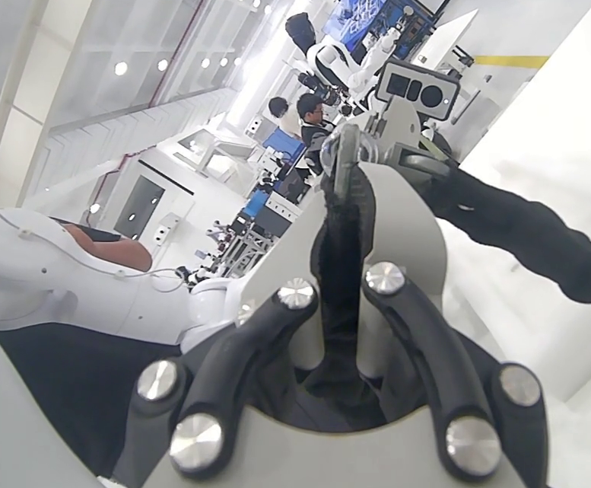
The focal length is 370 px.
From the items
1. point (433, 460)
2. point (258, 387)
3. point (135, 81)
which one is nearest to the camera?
point (433, 460)

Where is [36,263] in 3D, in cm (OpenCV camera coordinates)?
(-29.2, 2.1, 44.4)

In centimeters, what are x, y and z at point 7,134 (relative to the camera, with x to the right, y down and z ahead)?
(-338.7, -128.4, 443.8)

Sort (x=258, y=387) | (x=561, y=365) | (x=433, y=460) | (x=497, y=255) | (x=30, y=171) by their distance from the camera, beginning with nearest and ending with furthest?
(x=433, y=460)
(x=258, y=387)
(x=561, y=365)
(x=497, y=255)
(x=30, y=171)

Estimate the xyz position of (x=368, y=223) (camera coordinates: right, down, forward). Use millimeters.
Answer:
(22, -6, 107)

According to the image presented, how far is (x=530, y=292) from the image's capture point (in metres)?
0.312

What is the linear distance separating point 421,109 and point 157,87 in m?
6.715

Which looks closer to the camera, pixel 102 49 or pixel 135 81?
pixel 102 49

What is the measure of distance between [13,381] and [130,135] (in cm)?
611.9

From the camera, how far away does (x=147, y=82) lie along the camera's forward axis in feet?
19.166

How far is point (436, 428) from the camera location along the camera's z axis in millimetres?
60

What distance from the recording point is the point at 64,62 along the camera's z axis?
4.059 meters

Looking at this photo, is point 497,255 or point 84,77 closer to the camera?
point 497,255

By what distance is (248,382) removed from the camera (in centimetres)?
7.5

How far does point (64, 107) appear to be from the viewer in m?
4.851

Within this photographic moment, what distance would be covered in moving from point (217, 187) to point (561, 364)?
5.868 meters

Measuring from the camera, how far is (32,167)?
4.627 meters

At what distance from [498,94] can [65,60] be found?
4476 mm

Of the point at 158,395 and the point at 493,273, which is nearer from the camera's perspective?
the point at 158,395

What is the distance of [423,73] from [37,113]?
525.9cm

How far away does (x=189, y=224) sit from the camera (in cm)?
603.6

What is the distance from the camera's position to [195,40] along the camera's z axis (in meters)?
5.715

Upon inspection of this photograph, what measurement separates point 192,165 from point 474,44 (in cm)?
434.1
